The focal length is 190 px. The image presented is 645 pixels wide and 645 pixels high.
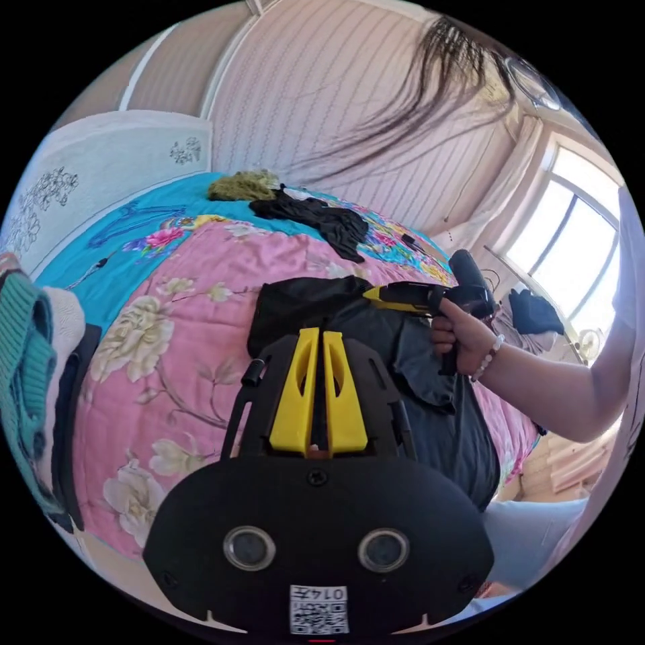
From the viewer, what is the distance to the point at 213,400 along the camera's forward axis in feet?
0.67

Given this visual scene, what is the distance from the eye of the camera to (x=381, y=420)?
0.220 ft

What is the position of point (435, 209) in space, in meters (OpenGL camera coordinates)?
(1.135, 1.222, -1.514)

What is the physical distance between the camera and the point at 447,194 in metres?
1.38

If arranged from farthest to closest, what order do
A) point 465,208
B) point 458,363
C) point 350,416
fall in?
1. point 465,208
2. point 458,363
3. point 350,416

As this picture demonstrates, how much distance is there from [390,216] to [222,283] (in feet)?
5.97

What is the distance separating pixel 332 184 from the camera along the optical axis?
1349 mm

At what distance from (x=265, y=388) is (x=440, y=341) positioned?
226mm

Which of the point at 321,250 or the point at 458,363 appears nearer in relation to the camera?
the point at 458,363

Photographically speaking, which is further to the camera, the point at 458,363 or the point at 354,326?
the point at 354,326

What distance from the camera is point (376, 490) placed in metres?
0.04

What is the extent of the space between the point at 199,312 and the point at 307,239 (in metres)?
0.42

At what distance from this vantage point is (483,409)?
1.152 feet

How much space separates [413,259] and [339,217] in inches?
17.02

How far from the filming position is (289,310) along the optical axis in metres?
0.35

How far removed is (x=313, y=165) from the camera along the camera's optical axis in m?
1.21

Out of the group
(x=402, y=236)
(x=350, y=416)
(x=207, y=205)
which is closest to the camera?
(x=350, y=416)

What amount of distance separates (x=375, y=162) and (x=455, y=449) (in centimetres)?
189.6

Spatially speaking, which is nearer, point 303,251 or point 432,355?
point 432,355

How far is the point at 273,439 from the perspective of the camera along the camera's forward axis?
0.06 m

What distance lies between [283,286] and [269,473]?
0.36 m

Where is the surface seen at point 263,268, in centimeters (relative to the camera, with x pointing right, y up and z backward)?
(-13.8, 13.8, -40.7)

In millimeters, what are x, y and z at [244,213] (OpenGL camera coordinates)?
(-313, 455, -628)
